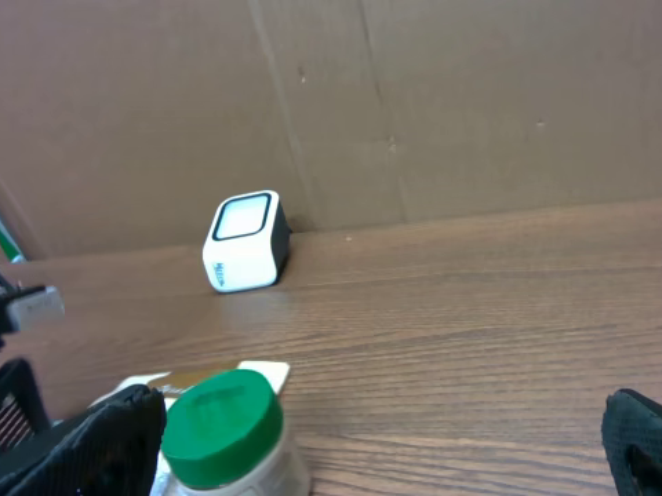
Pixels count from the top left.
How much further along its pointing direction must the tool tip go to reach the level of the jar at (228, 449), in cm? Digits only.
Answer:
9.7
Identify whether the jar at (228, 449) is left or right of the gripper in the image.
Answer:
left
